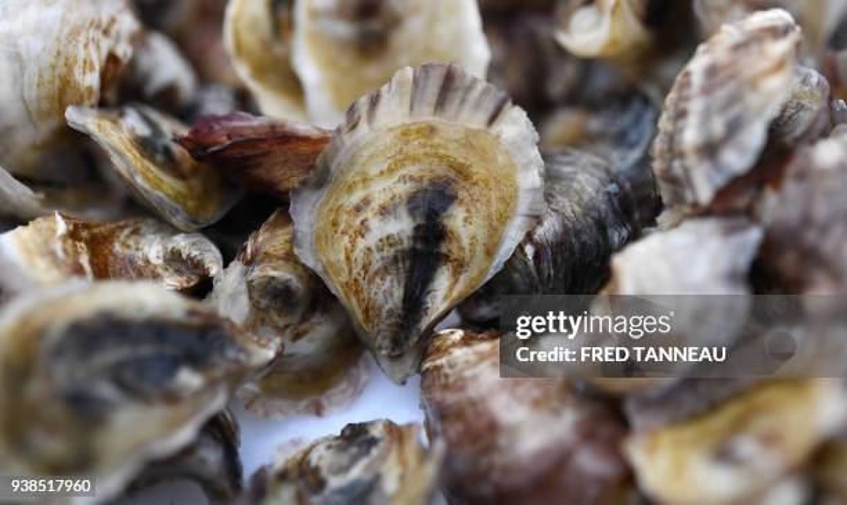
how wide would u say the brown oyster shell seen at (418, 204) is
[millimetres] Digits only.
31
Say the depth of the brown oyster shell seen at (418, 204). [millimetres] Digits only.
134
